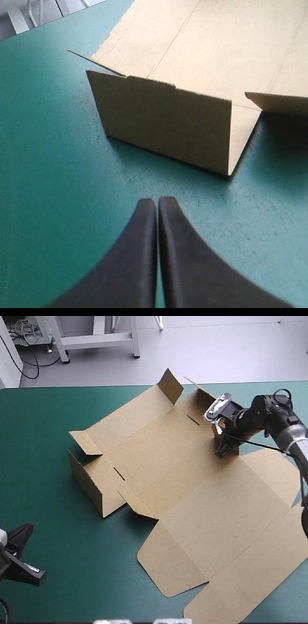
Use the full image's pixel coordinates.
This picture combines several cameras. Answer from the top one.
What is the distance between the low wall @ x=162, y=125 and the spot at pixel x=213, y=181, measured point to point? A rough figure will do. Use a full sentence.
As the crow flies, the low wall @ x=162, y=125 to the spot at pixel x=213, y=181 is 85 mm.

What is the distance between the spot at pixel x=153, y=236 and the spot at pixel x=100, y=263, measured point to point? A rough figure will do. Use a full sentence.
As the crow flies, the spot at pixel x=153, y=236 to the spot at pixel x=100, y=263 is 20 mm.

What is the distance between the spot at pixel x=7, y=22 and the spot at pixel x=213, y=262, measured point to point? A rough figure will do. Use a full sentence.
As the crow flies, the spot at pixel x=7, y=22 to the spot at pixel x=213, y=262 is 2561 mm.

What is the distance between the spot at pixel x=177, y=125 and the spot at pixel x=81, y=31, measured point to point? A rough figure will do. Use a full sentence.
As the crow flies, the spot at pixel x=177, y=125 to the spot at pixel x=81, y=31 is 379 mm.

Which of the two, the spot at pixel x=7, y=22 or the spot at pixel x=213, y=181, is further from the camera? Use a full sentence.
Looking at the spot at pixel x=7, y=22 and the spot at pixel x=213, y=181, the one further back is the spot at pixel x=7, y=22.

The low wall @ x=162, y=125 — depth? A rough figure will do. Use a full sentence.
The camera sees the low wall @ x=162, y=125 at a depth of 351 mm.

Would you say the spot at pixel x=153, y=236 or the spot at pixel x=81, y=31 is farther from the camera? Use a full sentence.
From the camera's viewpoint, the farther of the spot at pixel x=153, y=236 and the spot at pixel x=81, y=31 is the spot at pixel x=81, y=31.

